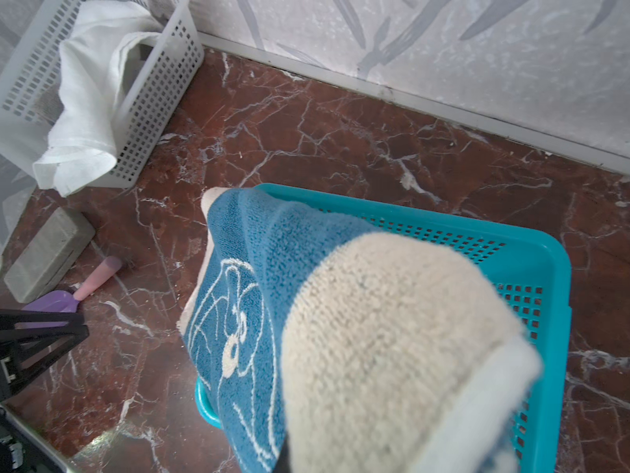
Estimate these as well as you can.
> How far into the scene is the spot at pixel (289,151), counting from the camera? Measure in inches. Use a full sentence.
The camera is separated from the spot at pixel (289,151) by 17.4 in.
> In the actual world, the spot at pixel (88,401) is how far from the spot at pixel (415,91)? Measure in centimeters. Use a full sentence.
The distance separating the spot at pixel (88,401) and the spot at pixel (415,91) is roughly 72.0 cm.
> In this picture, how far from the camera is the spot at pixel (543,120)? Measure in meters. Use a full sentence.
The spot at pixel (543,120) has a depth from the camera of 0.363 m.
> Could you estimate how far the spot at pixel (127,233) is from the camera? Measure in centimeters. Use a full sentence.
Along the camera's viewing axis, the spot at pixel (127,233) is 48.8 cm out.
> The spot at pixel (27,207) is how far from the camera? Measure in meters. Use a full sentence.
The spot at pixel (27,207) sits 0.552 m from the camera.
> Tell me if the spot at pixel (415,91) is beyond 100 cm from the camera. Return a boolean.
false
